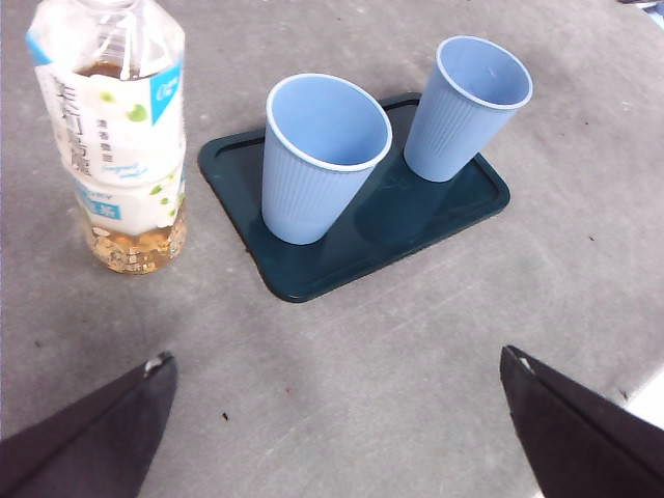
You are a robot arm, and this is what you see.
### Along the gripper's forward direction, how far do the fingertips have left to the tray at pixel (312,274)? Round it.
23 centimeters

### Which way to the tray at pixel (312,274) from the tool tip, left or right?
left

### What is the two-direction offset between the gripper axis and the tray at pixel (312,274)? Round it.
left by 2 centimeters, down by 7 centimeters

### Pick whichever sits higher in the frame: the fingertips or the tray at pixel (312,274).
the tray at pixel (312,274)

